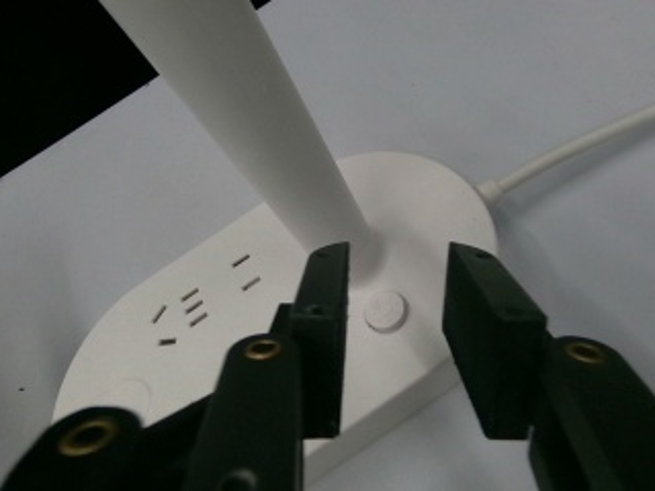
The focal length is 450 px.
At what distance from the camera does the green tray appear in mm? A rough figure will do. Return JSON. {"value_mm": null}
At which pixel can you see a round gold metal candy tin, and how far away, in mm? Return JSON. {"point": null, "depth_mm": null}
